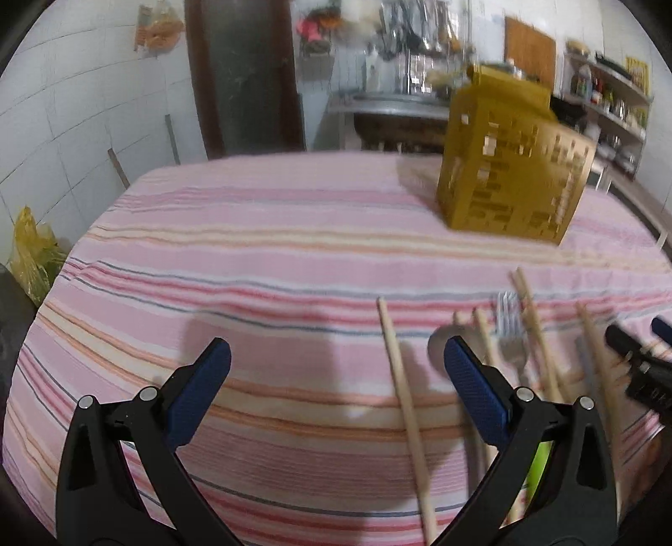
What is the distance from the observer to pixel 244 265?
0.198 m

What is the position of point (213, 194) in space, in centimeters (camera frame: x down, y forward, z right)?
(-9.0, 28.5, -14.9)

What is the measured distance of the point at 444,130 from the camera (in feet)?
2.864

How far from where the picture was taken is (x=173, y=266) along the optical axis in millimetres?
197

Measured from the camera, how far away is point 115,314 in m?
0.157

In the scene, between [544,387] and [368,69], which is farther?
[368,69]

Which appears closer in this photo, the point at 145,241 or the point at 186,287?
the point at 186,287

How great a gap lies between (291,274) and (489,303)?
0.149 meters

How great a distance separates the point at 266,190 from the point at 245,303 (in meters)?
0.161

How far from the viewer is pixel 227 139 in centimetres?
139.1

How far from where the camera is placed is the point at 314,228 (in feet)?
0.754

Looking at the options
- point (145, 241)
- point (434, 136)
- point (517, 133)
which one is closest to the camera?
point (517, 133)

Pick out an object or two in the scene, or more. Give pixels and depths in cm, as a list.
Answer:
- striped table [252, 252]: 20.9 cm

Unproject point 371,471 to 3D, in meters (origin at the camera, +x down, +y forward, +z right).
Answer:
(0.098, 0.096, 0.017)

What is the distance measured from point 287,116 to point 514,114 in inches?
56.70

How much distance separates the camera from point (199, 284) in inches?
7.23

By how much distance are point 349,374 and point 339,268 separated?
0.083 m

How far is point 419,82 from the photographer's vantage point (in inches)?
41.38
